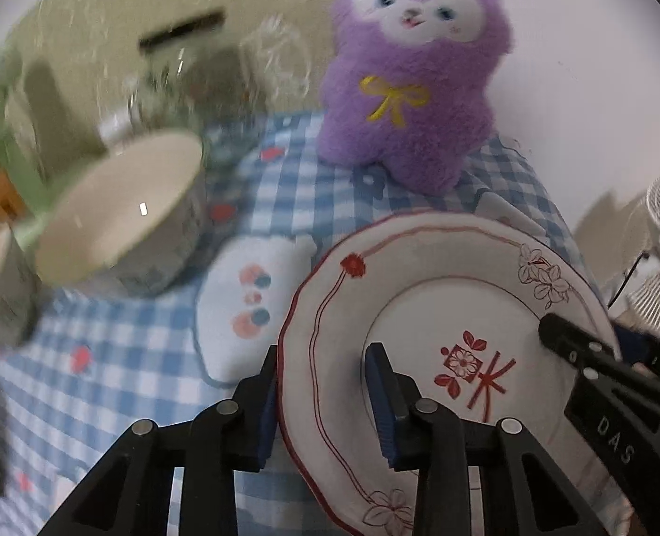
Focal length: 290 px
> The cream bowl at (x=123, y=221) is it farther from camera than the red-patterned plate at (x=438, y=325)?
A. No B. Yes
B
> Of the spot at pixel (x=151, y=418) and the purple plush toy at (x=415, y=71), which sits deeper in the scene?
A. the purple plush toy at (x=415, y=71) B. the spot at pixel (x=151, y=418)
A
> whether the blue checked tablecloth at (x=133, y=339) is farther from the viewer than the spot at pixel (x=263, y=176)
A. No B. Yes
A
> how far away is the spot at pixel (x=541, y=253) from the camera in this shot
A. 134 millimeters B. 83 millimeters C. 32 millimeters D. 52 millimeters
A
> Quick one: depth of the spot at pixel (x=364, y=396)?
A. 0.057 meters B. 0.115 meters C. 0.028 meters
B
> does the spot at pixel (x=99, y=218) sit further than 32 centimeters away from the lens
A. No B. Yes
A
